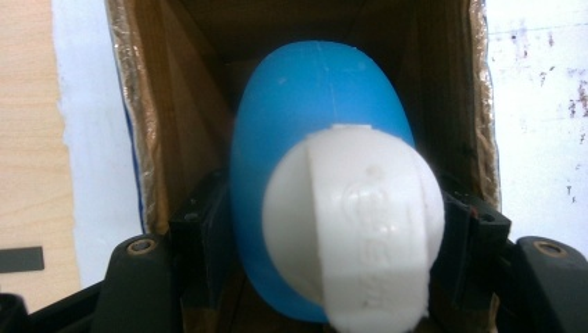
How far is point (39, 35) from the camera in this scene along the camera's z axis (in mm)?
246

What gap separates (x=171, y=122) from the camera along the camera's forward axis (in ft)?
0.314

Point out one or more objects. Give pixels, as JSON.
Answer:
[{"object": "white cap", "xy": [354, 229]}]

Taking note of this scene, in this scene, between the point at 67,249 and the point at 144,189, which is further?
the point at 67,249

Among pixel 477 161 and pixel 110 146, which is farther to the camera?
pixel 110 146

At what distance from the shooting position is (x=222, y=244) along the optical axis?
0.078 meters

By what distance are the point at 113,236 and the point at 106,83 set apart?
0.127m

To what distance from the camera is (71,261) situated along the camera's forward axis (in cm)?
25.7

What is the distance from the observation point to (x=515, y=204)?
25.5 centimetres

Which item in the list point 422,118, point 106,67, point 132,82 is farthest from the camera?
point 106,67

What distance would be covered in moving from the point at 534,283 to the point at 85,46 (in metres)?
0.309

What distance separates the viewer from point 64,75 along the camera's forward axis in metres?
0.244

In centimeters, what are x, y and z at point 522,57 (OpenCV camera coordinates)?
(18.9, -9.1, 24.7)

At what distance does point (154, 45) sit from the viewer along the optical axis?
0.298ft

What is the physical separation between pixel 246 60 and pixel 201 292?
0.187 m

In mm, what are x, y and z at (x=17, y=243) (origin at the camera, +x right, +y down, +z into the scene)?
(-238, 66, 257)

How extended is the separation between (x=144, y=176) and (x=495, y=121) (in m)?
0.272

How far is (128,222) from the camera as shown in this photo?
0.250 meters
